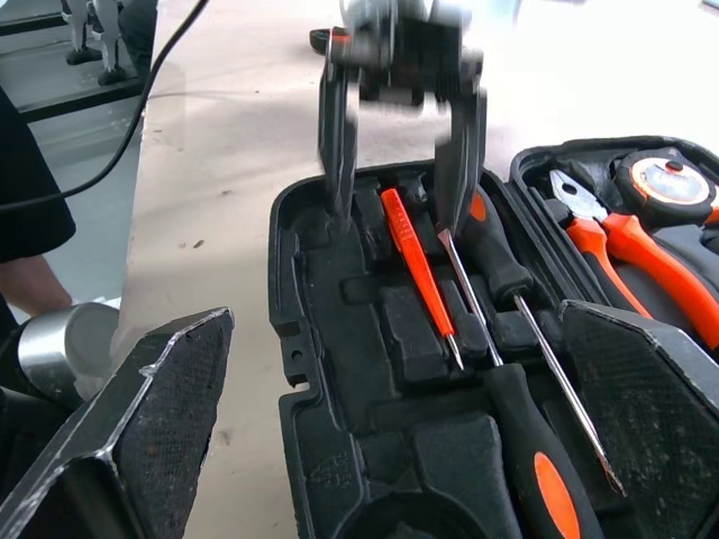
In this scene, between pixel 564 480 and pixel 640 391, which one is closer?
pixel 640 391

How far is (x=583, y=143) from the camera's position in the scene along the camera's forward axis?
27.6 centimetres

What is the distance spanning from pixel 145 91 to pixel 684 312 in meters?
0.438

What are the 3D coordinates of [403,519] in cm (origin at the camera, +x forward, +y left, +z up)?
(16.0, -1.8, -9.1)

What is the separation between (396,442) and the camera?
0.584 ft

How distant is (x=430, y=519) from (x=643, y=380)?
0.379ft

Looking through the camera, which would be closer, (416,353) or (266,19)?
(416,353)

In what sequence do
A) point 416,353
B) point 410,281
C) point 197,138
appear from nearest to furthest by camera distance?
point 416,353
point 410,281
point 197,138

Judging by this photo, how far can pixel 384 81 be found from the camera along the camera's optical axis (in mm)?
216

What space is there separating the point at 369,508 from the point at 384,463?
0.69 inches

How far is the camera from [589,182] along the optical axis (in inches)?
10.49

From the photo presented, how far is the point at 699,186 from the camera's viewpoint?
0.254 metres

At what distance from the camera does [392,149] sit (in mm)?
325

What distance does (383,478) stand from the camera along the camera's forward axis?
0.552 feet

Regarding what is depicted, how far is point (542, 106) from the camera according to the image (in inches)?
13.84

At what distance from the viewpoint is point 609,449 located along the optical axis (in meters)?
0.082

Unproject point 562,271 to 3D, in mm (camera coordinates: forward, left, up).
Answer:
(221, -105, -1)

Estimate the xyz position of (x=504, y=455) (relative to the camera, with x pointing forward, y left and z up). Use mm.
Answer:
(174, -60, -73)

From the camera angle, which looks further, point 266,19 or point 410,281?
point 266,19

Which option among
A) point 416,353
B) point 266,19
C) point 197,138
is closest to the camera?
point 416,353

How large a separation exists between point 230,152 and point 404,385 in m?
0.228

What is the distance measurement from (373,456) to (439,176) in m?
0.145
